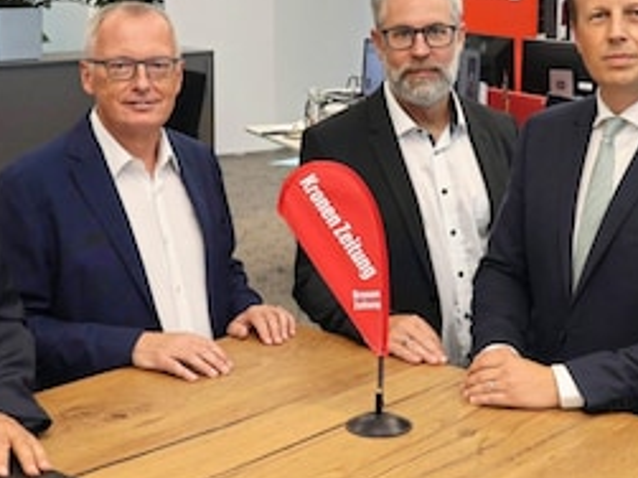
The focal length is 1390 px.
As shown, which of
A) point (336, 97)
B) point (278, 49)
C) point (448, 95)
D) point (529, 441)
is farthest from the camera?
point (278, 49)

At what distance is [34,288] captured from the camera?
2793 millimetres

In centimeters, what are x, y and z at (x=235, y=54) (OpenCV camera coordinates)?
(-65, -144, 1108)

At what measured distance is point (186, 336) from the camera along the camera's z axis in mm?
2596

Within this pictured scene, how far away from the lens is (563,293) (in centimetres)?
254

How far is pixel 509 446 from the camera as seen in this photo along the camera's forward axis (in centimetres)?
212

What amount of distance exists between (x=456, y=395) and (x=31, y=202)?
0.96 m

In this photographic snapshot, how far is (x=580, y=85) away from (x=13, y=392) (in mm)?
4460

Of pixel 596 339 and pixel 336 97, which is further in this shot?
pixel 336 97

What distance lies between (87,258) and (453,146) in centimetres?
87

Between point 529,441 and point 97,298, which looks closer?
point 529,441

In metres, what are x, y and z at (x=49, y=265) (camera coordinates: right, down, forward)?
(-0.53, 0.05, 2.81)

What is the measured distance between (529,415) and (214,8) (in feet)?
29.4

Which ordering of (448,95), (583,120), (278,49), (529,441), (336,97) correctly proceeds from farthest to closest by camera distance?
(278,49), (336,97), (448,95), (583,120), (529,441)

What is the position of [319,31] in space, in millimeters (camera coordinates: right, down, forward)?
(6, -1697, 11552)

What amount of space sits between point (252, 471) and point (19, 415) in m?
0.40

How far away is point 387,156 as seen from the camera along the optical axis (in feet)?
9.97

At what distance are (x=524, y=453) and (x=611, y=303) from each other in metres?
0.48

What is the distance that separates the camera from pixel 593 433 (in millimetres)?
2175

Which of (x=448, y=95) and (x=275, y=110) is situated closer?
(x=448, y=95)

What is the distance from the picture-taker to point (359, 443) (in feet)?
7.03

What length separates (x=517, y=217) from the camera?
265 cm

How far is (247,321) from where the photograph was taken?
2805 millimetres
